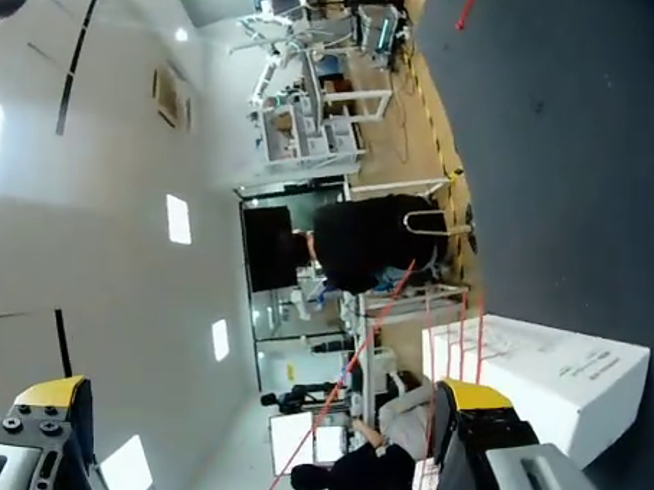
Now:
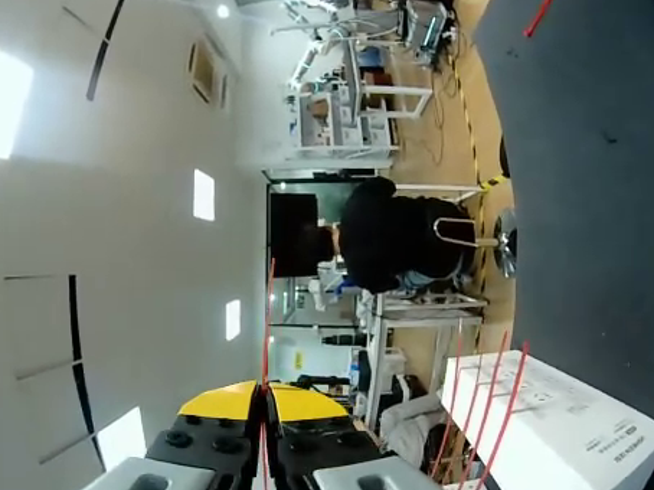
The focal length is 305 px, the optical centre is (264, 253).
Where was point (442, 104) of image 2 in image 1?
[403, 103]
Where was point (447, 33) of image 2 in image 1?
[400, 33]
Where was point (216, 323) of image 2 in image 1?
[204, 345]
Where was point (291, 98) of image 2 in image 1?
[255, 114]
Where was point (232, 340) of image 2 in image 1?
[222, 360]
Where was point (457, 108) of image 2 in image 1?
[417, 105]
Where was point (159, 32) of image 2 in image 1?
[121, 61]
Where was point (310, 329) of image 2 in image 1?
[298, 340]
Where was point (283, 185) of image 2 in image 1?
[255, 201]
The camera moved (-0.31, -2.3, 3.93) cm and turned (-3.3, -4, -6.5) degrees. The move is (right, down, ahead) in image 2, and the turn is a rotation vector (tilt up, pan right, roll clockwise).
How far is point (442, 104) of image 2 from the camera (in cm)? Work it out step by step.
Match in image 1: (403, 103)
Lens distortion: too large to triangulate
Estimated depth ≈ 203.8 cm
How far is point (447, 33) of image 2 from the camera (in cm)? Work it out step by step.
Match in image 1: (400, 33)
Lens distortion: too large to triangulate
Estimated depth ≈ 147.2 cm
